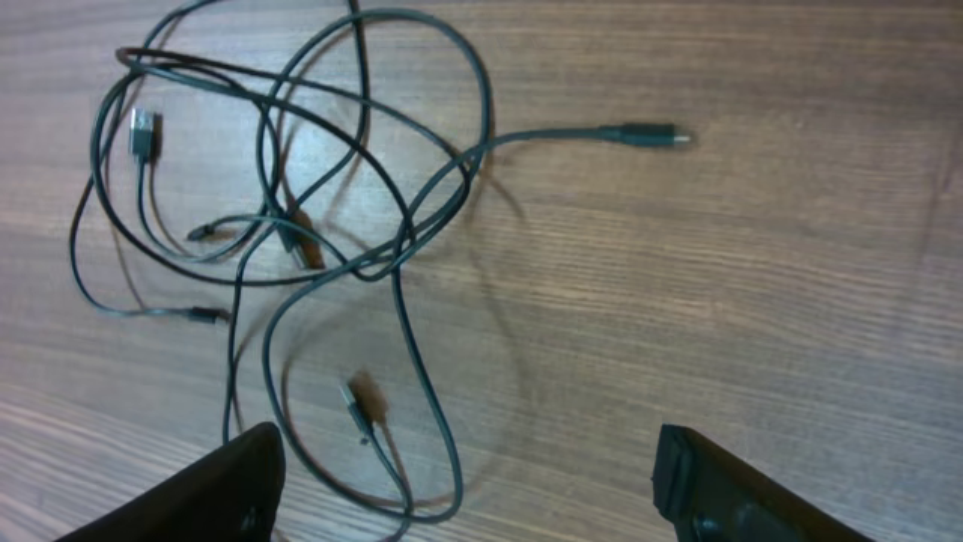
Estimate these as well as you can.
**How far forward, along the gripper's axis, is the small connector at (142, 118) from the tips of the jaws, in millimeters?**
around 258 mm

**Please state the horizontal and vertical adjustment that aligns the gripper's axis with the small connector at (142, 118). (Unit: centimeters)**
22.2 cm to the left, 3.0 cm up

